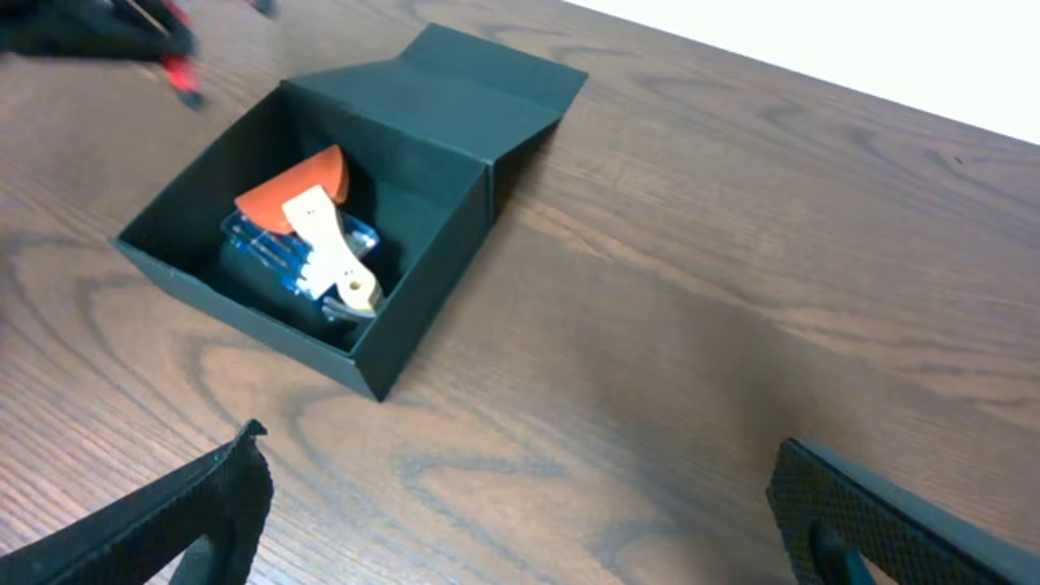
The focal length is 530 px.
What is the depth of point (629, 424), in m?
0.382
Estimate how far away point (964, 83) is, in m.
0.544
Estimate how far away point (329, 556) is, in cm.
33.0
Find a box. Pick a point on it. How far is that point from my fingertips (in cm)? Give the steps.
Where the fingertips would meet: pixel (513, 483), depth ≈ 9.5 cm
Box: pixel (431, 114), depth ≈ 45.6 cm
Ahead = object depth − fingertip depth = 45.6 − 9.5 = 36.1 cm
Right of the fingertips ≈ -7.2 cm
Down from the fingertips ≈ -18.7 cm
Total distance = √(ahead² + right² + down²) = √(36.1² + (-7.2)² + (-18.7)²) = 41.3 cm
